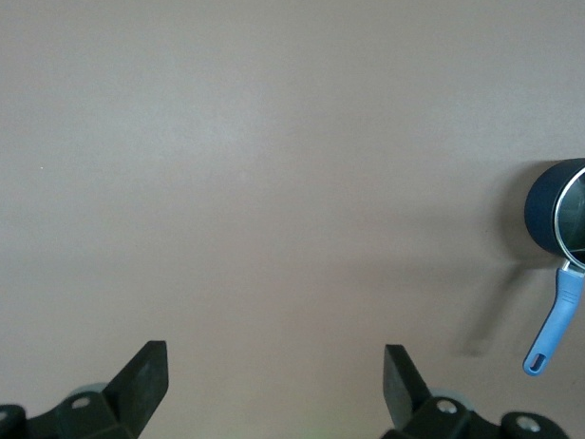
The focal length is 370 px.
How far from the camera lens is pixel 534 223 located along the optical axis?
566 mm

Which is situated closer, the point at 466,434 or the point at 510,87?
the point at 466,434

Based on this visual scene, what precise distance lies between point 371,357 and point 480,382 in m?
0.197

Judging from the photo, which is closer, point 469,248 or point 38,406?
point 469,248

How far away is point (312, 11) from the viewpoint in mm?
574

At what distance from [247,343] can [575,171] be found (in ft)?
1.897

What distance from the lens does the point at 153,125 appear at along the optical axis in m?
0.613

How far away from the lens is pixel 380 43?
0.574m

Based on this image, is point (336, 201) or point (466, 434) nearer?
point (466, 434)

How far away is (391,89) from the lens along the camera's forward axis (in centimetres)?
58.2

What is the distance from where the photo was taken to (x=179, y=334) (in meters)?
0.661

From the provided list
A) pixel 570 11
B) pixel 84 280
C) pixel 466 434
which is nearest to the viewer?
pixel 466 434

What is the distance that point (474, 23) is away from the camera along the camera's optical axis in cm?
56.1

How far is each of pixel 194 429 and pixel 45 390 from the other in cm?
29.1

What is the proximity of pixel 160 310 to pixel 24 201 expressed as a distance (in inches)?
11.90

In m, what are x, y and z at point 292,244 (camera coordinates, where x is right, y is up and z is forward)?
(0.001, -0.043, 0.625)

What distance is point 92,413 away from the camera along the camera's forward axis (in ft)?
0.326

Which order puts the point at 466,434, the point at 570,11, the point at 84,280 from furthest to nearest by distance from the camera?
the point at 84,280 → the point at 570,11 → the point at 466,434

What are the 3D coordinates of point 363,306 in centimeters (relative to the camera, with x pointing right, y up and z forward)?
(12.3, -15.0, 63.1)

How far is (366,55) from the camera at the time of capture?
57.7cm

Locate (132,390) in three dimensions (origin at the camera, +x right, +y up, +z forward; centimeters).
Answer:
(-5.2, -5.5, 11.8)

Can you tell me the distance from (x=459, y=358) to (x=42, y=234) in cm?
76.6

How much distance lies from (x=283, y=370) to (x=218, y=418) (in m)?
0.159
